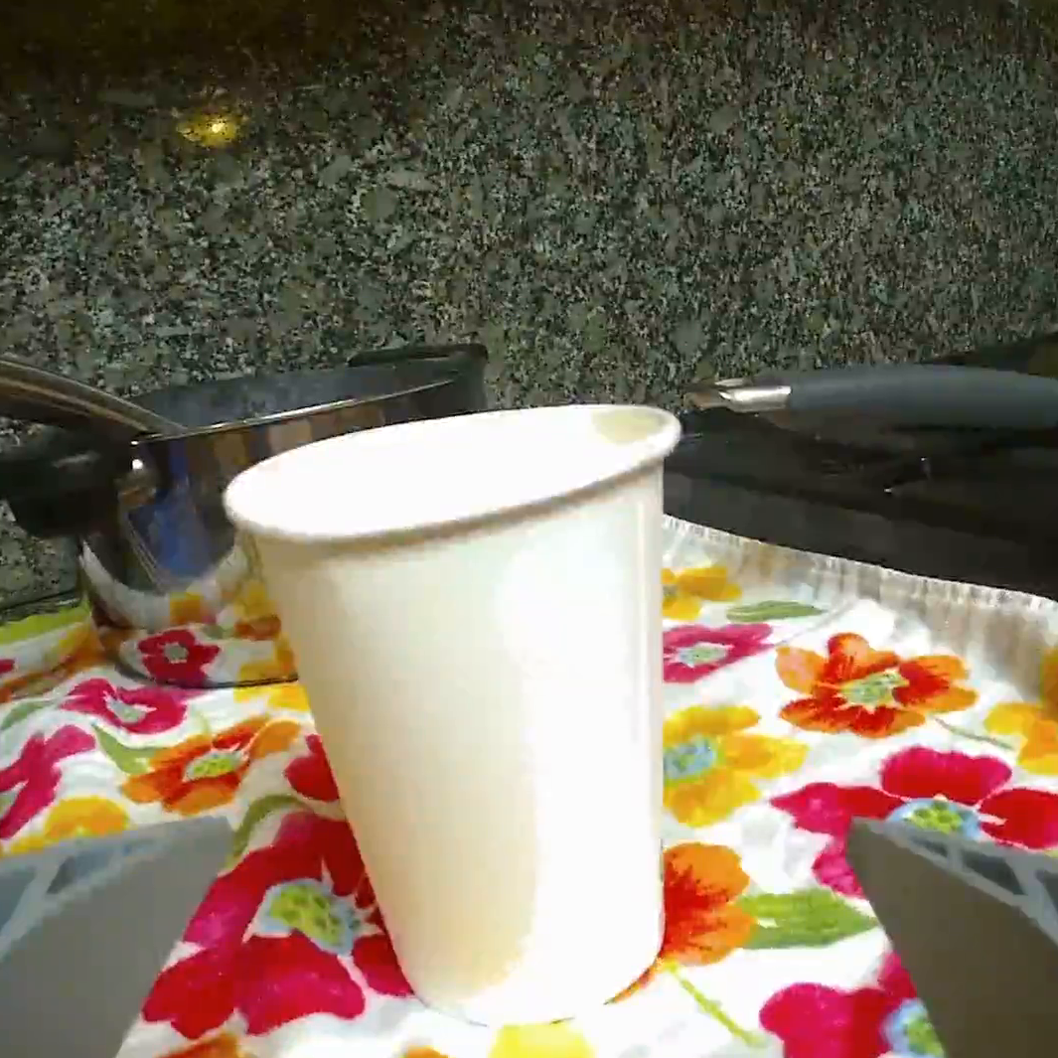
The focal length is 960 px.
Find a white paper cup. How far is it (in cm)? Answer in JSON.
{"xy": [460, 571], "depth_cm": 14.3}
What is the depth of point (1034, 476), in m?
0.420
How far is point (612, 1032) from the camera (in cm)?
17.9
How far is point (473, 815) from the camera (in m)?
0.163
